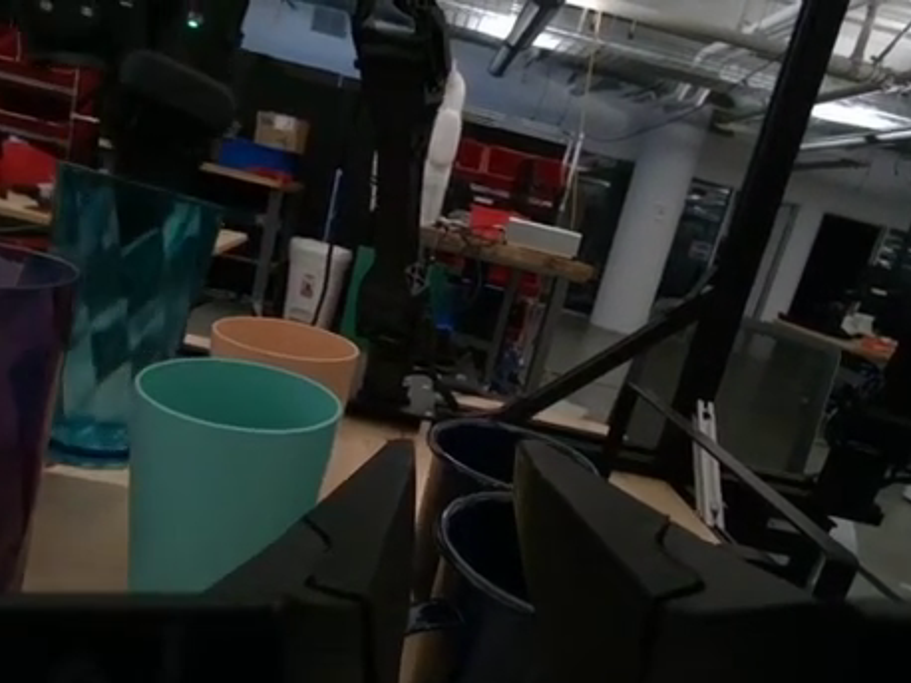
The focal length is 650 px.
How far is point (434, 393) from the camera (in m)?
0.798
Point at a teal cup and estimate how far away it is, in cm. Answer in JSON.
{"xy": [221, 498], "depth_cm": 22.2}
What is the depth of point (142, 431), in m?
0.226
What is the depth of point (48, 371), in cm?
24.0
